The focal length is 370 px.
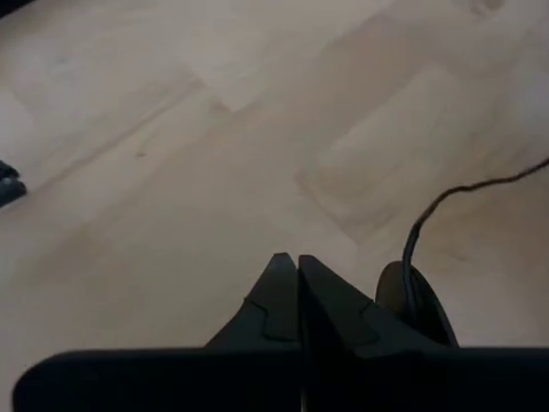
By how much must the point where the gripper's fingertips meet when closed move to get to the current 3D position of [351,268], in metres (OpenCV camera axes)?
(0.024, 0.006, 0.044)

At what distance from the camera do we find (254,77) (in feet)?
0.608

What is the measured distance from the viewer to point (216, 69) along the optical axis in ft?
0.610

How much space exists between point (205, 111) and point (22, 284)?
10.7 centimetres

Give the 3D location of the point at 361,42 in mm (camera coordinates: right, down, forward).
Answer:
(46, -86, 196)

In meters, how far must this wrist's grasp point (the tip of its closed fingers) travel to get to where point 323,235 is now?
0.051

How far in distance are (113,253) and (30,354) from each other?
4.7 centimetres

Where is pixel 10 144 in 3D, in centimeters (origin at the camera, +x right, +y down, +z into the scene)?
(-12.0, -2.8, 16.5)

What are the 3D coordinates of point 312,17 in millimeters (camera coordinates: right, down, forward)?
(21, -102, 201)

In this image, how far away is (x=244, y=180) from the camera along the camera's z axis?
6.50 inches

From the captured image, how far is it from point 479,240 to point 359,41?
0.382 feet

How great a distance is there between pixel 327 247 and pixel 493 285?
0.231 ft

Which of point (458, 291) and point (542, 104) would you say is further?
point (542, 104)

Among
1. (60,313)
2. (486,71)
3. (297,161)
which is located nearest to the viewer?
(60,313)

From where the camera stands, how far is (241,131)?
174 mm

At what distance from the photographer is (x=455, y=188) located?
0.555 feet

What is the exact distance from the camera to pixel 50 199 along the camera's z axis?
0.516ft

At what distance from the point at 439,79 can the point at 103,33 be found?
0.175 metres

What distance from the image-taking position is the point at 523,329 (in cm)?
14.8

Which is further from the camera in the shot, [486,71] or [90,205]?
[486,71]

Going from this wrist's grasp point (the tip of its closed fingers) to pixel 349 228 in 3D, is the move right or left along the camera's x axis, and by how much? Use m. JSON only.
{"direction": "right", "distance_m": 0.024}

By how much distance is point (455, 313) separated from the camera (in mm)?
149

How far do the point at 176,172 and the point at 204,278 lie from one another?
0.050m

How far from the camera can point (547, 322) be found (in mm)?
150

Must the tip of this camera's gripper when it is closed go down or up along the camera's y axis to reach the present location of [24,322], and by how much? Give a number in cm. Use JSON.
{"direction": "down", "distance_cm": 2.5}

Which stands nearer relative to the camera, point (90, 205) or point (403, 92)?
point (90, 205)

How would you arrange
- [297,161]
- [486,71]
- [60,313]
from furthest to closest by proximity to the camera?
[486,71], [297,161], [60,313]
